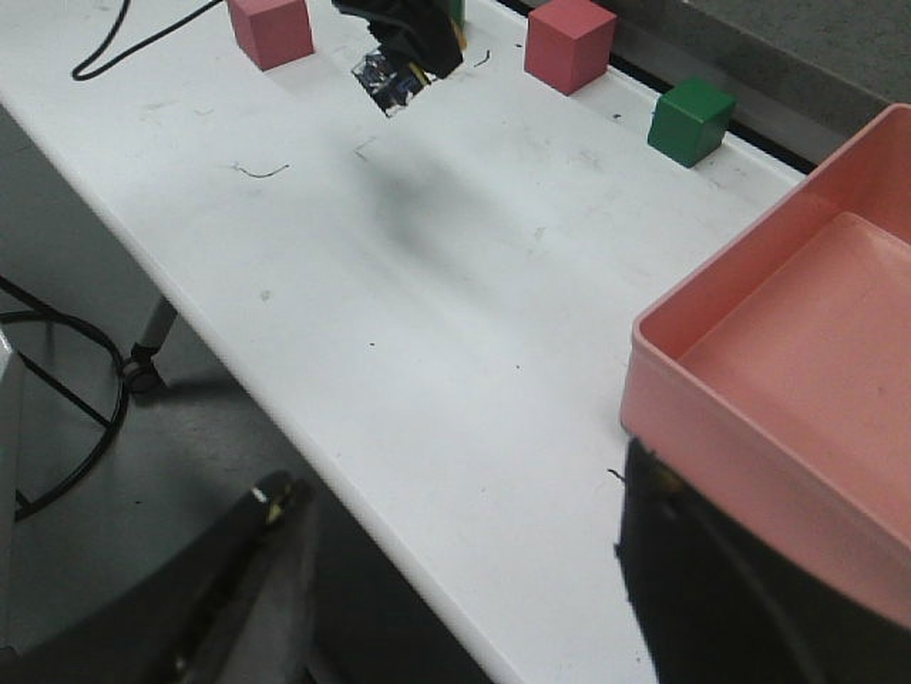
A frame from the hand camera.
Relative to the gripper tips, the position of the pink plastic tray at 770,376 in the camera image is higher.
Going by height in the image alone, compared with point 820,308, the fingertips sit lower.
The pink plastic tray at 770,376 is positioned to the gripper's right.
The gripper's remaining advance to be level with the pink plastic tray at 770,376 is 347 mm.
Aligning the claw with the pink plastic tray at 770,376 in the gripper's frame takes 215 mm to the right and 133 mm down.
